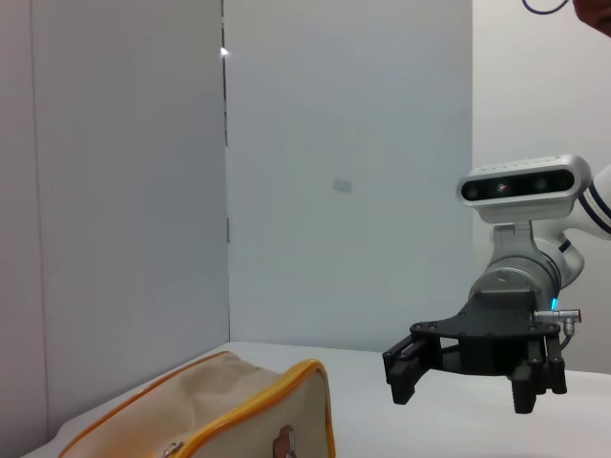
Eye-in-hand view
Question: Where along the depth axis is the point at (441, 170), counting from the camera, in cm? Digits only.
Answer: 89.0

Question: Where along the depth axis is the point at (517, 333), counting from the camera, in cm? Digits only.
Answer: 34.8

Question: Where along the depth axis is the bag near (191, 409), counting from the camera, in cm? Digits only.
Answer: 34.8

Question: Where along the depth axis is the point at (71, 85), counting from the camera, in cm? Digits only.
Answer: 67.5

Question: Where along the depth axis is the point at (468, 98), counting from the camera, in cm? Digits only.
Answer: 86.8

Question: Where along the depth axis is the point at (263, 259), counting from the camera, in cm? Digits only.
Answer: 100.5

